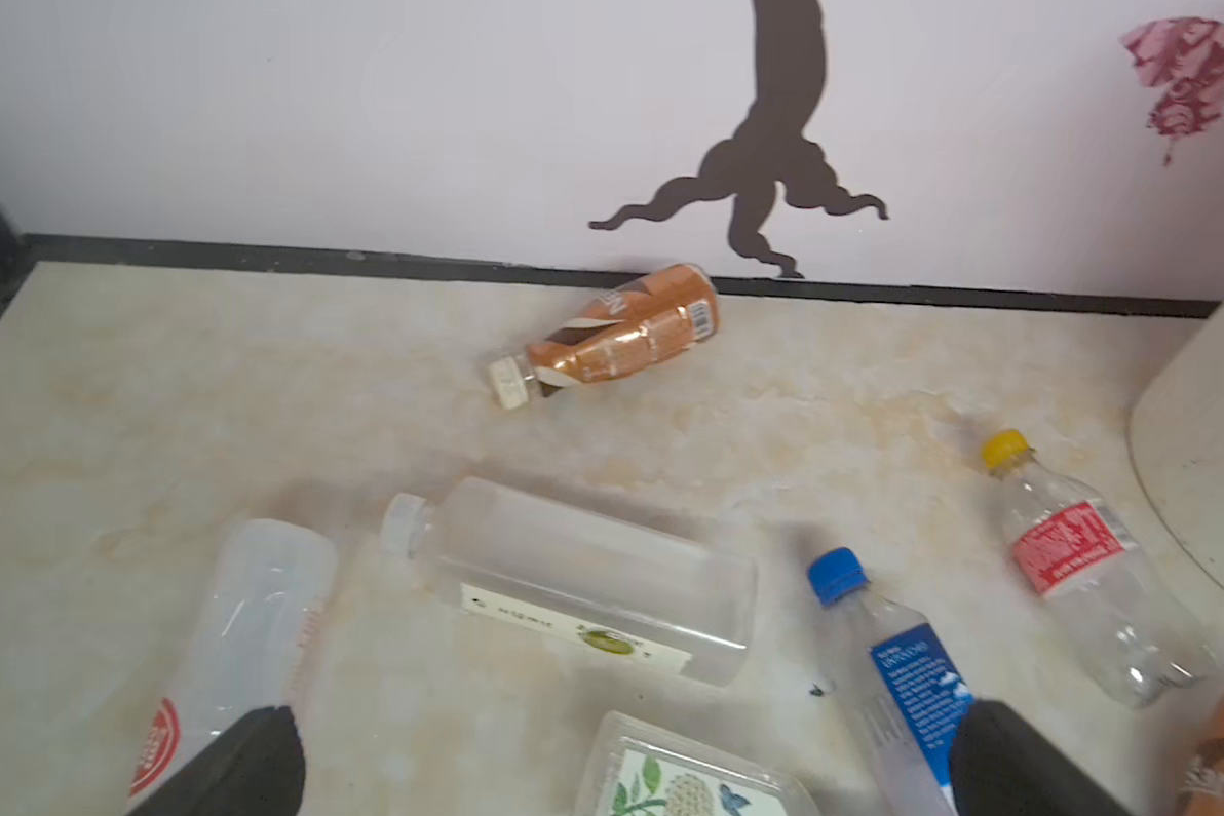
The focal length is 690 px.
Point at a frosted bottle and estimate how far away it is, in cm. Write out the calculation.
Pixel: (590, 579)
Endpoints: (384, 521), (750, 628)
Apparent size = sqrt((750 - 384)**2 + (628 - 521)**2) = 381 px
Real size ~ 20.2 cm
Depth = focal length * real size / apparent size = 690 * 20.2 / 381 = 36.6 cm
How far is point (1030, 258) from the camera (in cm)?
63.4
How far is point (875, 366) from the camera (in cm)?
54.3
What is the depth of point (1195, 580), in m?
0.458
